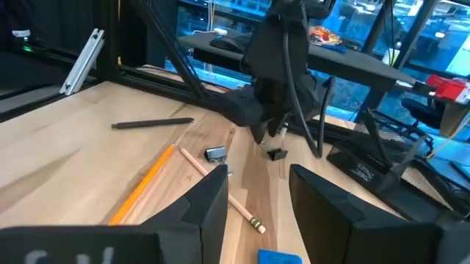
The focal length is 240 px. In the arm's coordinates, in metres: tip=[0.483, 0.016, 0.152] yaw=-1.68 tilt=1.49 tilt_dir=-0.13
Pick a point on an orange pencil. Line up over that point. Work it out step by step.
Orange pencil: at (126, 206)
Going straight down, the gripper lands: below the image
Offset right in the image ≈ -0.102 m
Offset up in the image ≈ 0.107 m
Image right, in the arm's axes = (cos(yaw), sin(yaw)) = (cos(-1.68), sin(-1.68)) = (-0.109, -0.994)
Image up, in the arm's axes = (-sin(yaw), cos(yaw)) = (0.994, -0.109)
Move = offset right * image right + offset up * image up = -0.102 * (-0.109, -0.994) + 0.107 * (0.994, -0.109) = (0.117, 0.090) m
Target = tip + move = (0.483, 0.016) + (0.117, 0.090) = (0.600, 0.106) m
Distance to move = sqrt(0.117^2 + 0.090^2) = 0.148 m
Lined up before moving (within 0.02 m)? 0.148 >= 0.02, so no
